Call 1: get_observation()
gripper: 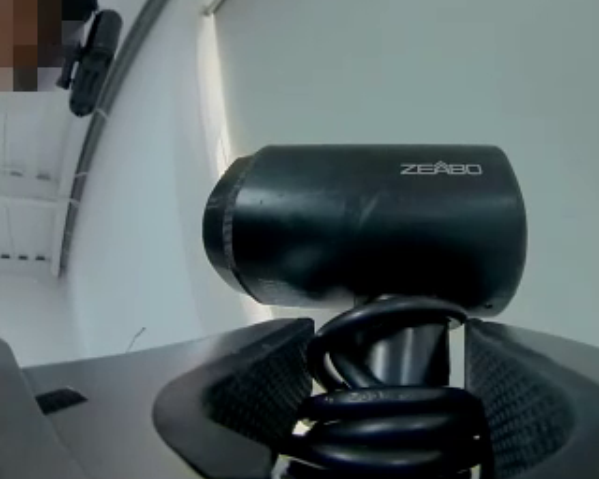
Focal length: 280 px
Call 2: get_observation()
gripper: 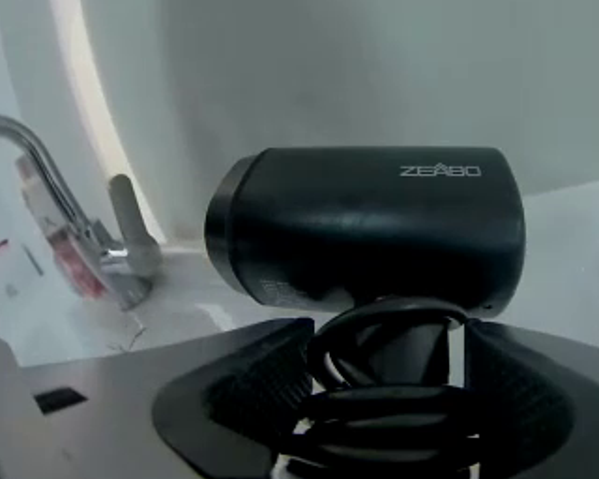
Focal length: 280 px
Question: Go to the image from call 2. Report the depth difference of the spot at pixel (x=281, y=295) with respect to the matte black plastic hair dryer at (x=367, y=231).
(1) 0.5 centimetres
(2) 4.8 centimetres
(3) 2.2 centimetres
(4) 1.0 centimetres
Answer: 3

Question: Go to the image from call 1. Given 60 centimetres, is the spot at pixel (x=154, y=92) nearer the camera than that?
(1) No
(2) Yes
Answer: 1

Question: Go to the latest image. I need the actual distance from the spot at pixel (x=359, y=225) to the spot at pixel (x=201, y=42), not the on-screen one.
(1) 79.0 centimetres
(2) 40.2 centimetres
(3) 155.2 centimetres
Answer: 2

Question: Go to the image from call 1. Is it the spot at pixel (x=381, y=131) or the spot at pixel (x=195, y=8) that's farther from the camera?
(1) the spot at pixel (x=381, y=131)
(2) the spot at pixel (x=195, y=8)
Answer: 2

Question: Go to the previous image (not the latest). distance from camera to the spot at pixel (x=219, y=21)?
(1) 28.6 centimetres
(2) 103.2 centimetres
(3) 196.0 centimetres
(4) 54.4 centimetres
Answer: 2

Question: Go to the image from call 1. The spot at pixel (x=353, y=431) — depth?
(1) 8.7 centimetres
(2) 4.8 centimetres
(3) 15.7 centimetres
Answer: 1

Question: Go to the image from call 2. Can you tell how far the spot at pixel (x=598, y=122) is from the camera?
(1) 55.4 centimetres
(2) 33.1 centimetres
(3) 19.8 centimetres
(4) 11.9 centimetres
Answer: 3

